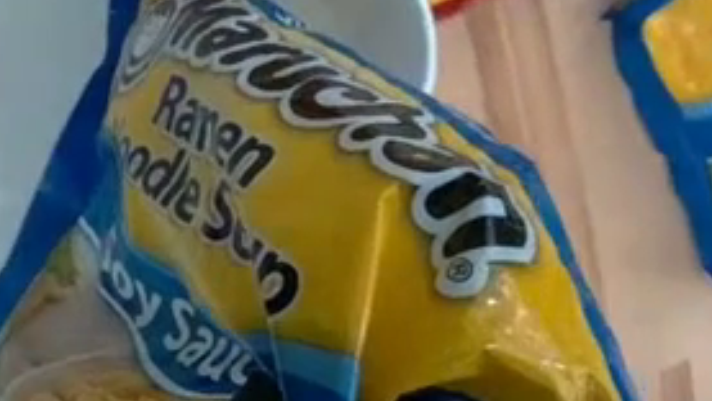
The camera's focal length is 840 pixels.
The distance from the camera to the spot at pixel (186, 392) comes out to 11.2 centimeters.
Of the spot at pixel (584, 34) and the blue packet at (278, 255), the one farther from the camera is the spot at pixel (584, 34).
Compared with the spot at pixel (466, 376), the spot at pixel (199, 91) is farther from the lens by 3.5 centimeters.
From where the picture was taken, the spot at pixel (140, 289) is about 12.2 centimeters away.
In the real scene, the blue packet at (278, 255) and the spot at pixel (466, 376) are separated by 2.6 centimeters, point to point.
